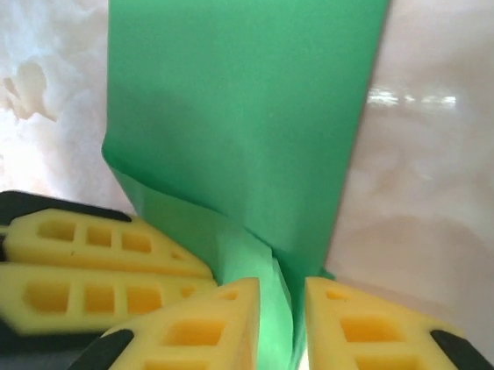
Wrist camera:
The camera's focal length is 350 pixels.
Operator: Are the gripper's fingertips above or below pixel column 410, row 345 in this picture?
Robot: above
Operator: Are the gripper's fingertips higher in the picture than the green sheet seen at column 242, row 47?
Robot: no
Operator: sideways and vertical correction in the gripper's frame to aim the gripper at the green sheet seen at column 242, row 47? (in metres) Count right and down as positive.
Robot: -0.011, -0.060
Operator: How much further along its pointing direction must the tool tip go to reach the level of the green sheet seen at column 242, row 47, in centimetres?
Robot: 3.2
